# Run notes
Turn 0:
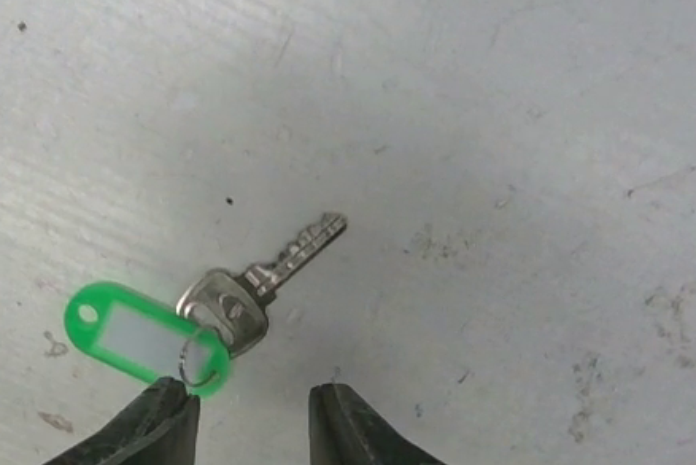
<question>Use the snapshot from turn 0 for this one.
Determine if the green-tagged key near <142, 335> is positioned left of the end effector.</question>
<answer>yes</answer>
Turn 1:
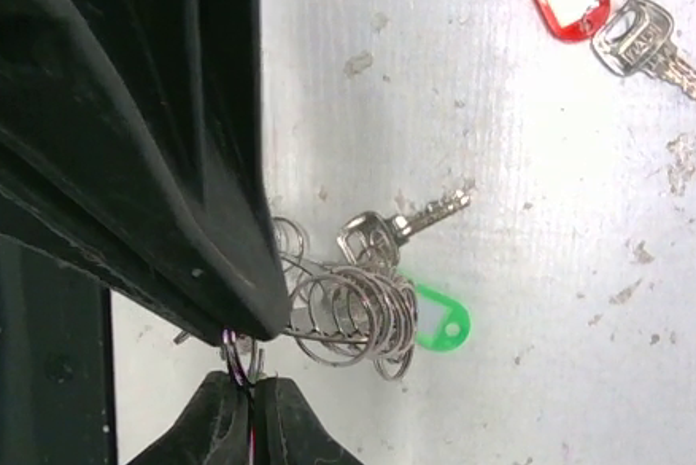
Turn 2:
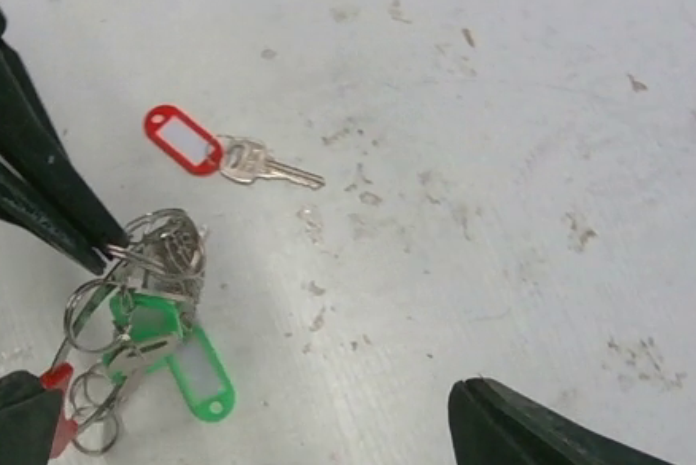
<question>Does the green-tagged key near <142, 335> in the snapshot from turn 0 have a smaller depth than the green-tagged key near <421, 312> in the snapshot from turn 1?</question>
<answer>yes</answer>
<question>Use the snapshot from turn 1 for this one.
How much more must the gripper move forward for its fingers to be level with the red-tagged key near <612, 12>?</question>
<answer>15.3 centimetres</answer>
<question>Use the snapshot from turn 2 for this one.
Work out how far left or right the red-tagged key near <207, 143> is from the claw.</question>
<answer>left by 2.6 centimetres</answer>
